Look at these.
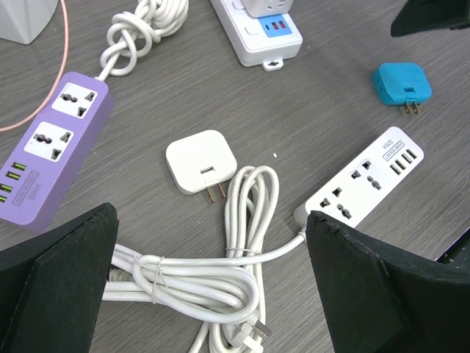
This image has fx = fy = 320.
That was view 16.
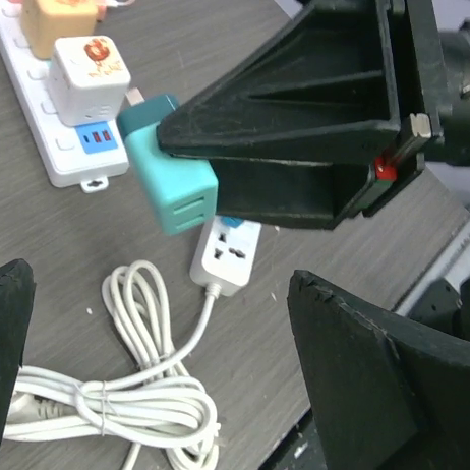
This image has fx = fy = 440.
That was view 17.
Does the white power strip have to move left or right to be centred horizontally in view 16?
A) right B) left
B) left
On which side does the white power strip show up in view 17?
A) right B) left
B) left
